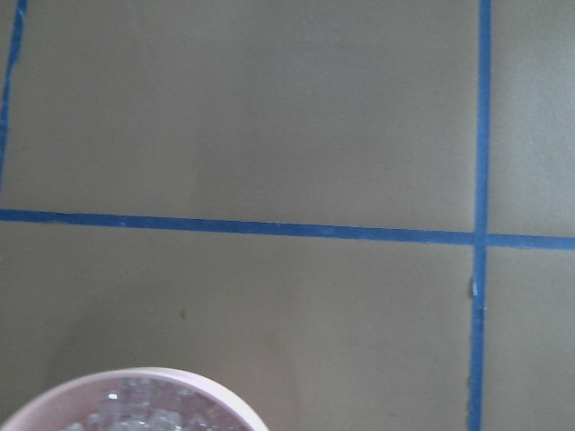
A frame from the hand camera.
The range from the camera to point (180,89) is 35.1 centimeters.
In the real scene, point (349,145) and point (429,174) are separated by 6.9 centimeters, point to point.
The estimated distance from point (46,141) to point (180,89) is 12.1 centimeters.
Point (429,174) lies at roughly 33.9 centimeters from the camera.
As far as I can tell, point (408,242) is 33.4 centimeters from the camera.
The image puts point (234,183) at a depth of 34.3 centimeters.
